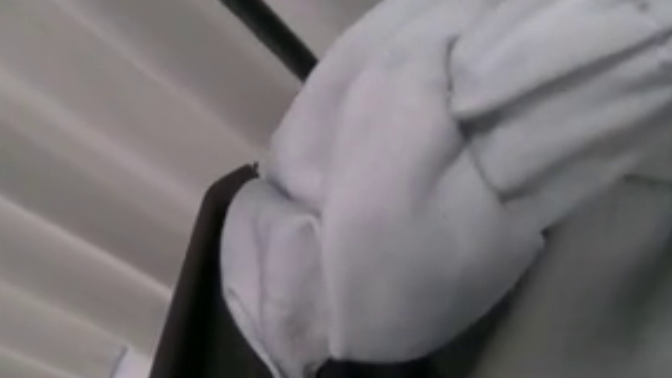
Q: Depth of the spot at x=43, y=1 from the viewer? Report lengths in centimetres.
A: 111.7 centimetres
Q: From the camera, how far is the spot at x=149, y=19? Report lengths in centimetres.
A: 120.0 centimetres
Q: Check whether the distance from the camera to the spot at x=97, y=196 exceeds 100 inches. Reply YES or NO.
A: NO
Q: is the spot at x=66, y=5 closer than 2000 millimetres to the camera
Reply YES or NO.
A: YES
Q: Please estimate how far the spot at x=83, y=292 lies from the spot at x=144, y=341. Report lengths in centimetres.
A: 20.1 centimetres
